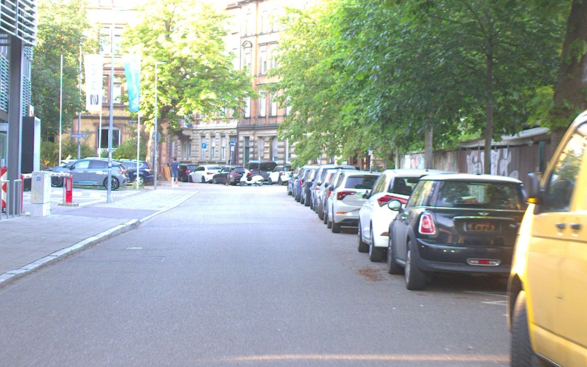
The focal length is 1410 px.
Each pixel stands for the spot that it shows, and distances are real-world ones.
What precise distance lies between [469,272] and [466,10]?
17.3 metres

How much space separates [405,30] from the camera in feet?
112

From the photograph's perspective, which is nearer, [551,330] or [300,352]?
[551,330]

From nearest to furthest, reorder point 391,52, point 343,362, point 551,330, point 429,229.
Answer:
point 551,330, point 343,362, point 429,229, point 391,52

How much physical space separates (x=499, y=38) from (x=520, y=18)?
2.61 ft

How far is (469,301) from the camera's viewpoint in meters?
15.8

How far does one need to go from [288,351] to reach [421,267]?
235 inches

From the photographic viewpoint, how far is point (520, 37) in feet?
105

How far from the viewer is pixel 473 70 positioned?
33109mm

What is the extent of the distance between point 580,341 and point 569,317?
29 cm

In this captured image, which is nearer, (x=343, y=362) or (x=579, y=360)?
(x=579, y=360)

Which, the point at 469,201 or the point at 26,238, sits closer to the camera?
the point at 469,201

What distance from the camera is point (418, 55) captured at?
3125cm

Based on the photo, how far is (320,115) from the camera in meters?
70.1

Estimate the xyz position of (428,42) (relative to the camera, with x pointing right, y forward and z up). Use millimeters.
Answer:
(3072, 32116, 3192)

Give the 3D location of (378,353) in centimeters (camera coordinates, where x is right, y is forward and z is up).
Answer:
(67, 1118, -133)

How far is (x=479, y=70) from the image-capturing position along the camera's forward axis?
1344 inches

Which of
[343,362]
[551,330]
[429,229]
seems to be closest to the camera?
[551,330]

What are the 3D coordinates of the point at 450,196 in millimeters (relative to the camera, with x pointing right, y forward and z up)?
(1850, 16650, -157)

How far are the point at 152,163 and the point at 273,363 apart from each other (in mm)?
67528

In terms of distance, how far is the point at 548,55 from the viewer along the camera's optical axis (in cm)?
3153

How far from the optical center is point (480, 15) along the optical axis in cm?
3185

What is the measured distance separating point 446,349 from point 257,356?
173cm
